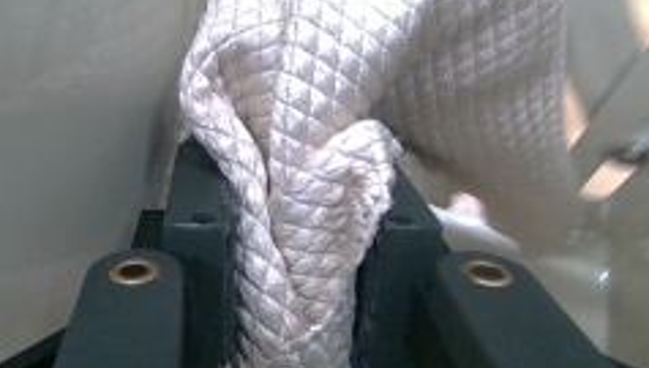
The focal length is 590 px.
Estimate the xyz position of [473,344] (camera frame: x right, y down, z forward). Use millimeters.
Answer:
(15, 17, 65)

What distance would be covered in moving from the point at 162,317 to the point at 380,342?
34 millimetres

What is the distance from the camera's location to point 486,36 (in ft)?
0.31

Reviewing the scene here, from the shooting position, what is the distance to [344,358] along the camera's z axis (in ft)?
0.29

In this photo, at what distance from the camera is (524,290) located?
0.07 meters

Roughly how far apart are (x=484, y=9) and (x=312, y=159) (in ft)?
0.11

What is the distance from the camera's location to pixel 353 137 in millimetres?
86

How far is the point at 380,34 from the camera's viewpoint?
84 mm

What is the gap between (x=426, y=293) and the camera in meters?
0.08

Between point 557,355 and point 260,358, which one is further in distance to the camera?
point 260,358

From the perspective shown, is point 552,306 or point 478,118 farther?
point 478,118

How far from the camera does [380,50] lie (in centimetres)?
8.4

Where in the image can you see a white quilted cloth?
(374, 66)

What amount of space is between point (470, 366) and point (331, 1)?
49 mm

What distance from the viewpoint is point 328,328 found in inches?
3.31

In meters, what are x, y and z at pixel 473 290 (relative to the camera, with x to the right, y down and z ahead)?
(0.017, 0.012, 0.072)

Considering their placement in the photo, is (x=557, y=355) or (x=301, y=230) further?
(x=301, y=230)
